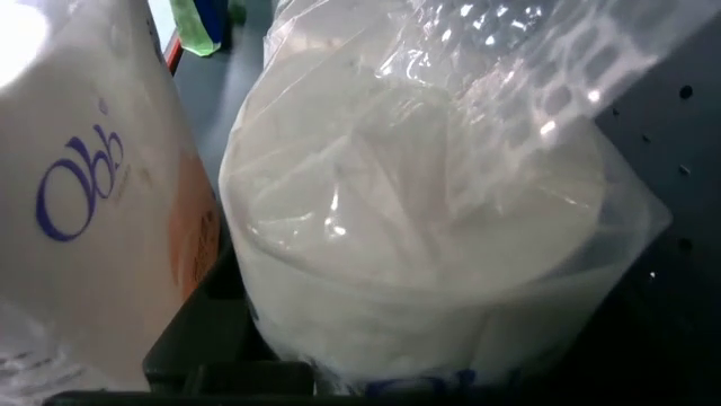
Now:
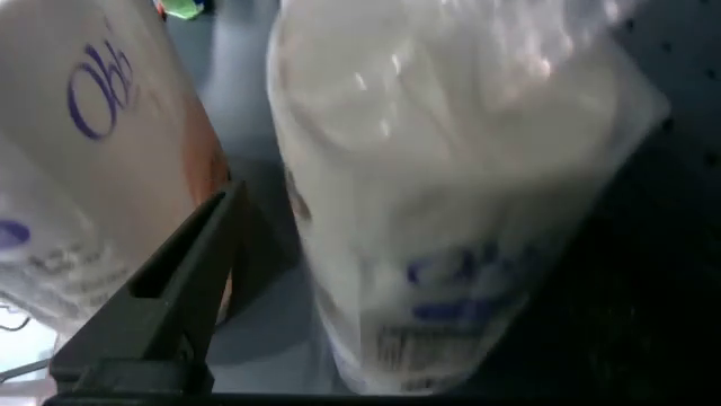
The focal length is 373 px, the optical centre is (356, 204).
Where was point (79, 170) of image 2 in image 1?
[40, 277]
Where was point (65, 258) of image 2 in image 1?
[7, 366]
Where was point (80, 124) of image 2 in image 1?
[49, 230]
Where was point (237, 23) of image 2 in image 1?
[251, 64]
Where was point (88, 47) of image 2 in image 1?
[73, 140]
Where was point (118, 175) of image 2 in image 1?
[87, 274]
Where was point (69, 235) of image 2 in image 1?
[17, 343]
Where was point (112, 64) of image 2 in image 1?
[99, 151]
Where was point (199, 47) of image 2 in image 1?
[211, 87]
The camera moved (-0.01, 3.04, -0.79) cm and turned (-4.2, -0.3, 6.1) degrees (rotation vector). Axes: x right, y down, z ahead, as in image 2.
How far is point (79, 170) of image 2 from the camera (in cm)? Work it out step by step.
Match in image 1: (40, 277)
Lens distortion: small
Without the rotation = (40, 277) rotated by (4.2, 0.3, -6.1) degrees = (56, 281)
Shift in y = 281 - 170 = 111 px
Pixels from centre = 281 - 204 = 77 px
Depth = (focal length * move down - pixels from centre * move ahead) / shift = (373 * 3.04 - 77 * (-0.79)) / 111 = (1133.92 - (-60.83)) / 111 = 1194.75 / 111 = 10.8 cm
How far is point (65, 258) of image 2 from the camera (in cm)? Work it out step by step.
Match in image 1: (7, 366)
Lens distortion: small
Without the rotation = (7, 366) rotated by (4.2, 0.3, -6.1) degrees = (39, 368)
Shift in y = 368 - 258 = 110 px
Pixels from centre = 368 - 204 = 164 px
Depth = (focal length * move down - pixels from centre * move ahead) / shift = (373 * 3.04 - 164 * (-0.79)) / 110 = (1133.92 - (-129.56)) / 110 = 1263.48 / 110 = 11.5 cm
